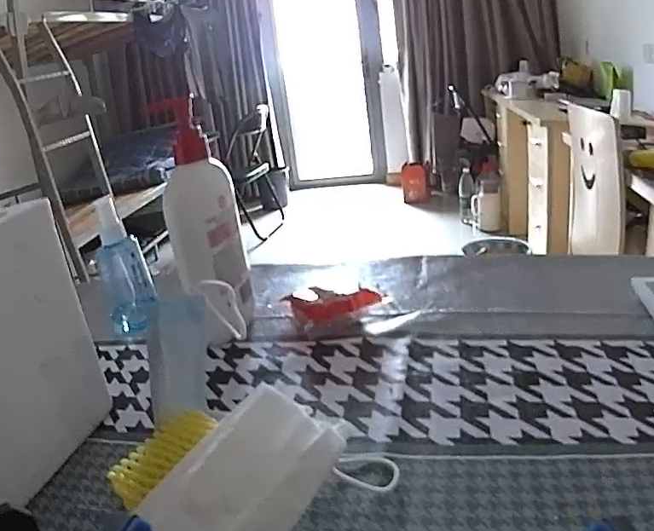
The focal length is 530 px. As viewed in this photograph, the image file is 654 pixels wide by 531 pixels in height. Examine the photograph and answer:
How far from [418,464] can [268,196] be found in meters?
3.340

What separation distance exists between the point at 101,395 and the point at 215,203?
0.538 feet

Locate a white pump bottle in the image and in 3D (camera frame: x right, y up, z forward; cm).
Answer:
(207, 215), at (-9.0, 4.0, 38.8)

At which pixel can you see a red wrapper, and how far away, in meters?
[335,305], 0.400 meters

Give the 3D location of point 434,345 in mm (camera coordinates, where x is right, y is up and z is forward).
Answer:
(78, -58, 374)

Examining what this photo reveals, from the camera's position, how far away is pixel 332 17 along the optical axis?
367.0cm

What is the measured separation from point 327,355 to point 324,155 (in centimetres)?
381.5

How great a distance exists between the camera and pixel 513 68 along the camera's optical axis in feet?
11.120

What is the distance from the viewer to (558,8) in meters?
3.088

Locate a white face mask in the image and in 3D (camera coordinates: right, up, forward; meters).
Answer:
[236, 513], at (-0.041, -0.105, 0.205)

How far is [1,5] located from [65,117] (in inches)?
59.96

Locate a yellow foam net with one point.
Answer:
[160,453]

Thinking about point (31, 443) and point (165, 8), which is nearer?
point (31, 443)

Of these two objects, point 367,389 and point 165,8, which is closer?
point 367,389

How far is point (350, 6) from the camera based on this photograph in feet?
11.859

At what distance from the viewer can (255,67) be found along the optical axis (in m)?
3.679

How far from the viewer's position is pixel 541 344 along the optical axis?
35.5 centimetres

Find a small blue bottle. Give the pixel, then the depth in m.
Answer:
[122, 274], 0.455 m

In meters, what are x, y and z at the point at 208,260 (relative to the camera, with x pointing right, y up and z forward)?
(-0.090, 0.006, 0.393)

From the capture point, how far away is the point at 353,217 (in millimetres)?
3281

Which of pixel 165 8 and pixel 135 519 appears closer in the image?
pixel 135 519

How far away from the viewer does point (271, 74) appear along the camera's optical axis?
3.796 meters

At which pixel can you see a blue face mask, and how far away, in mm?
(176, 352), 302 mm
